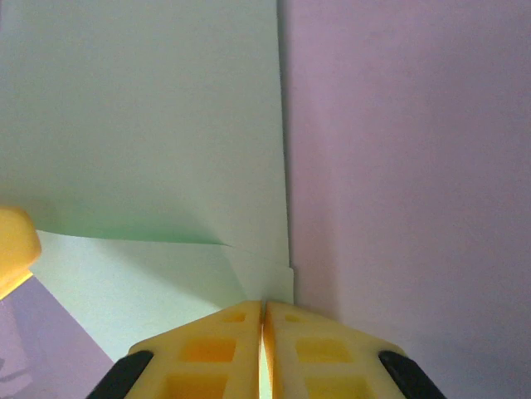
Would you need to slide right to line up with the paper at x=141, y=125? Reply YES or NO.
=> NO
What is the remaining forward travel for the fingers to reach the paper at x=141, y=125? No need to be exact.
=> 29 mm
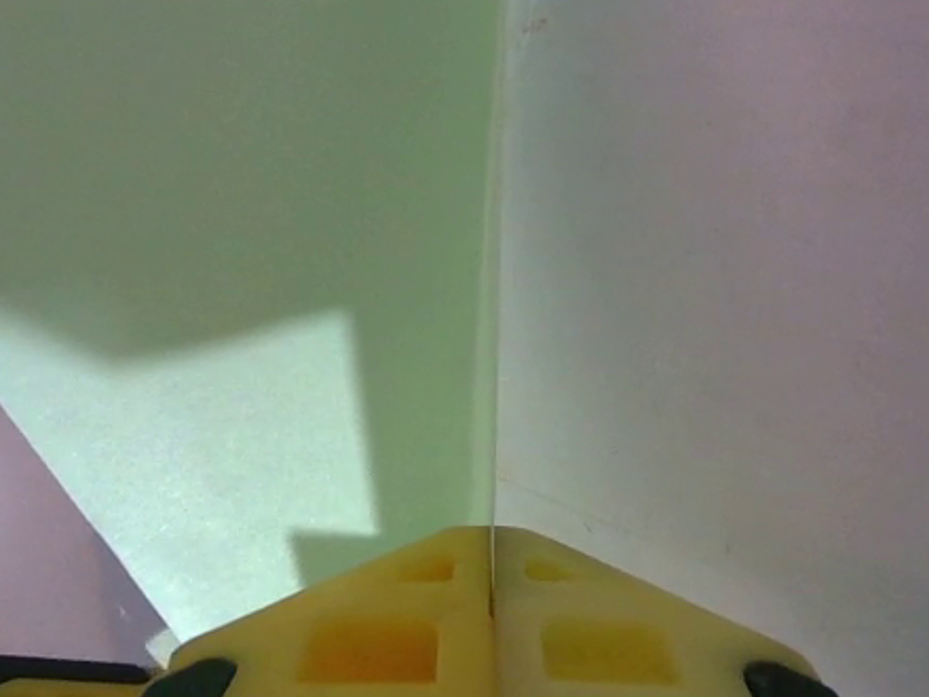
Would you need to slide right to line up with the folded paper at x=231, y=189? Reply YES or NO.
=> NO
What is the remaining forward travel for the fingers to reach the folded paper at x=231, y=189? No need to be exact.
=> 57 mm
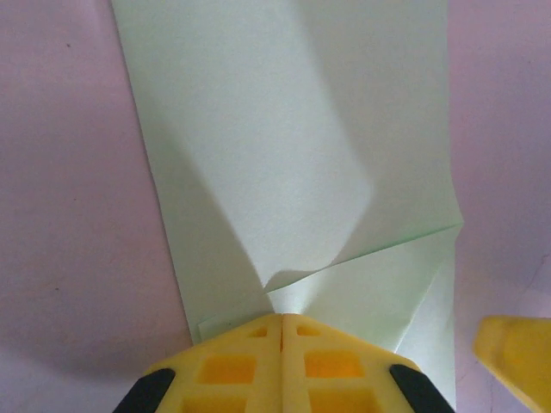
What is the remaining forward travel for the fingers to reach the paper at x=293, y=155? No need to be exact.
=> 17 mm
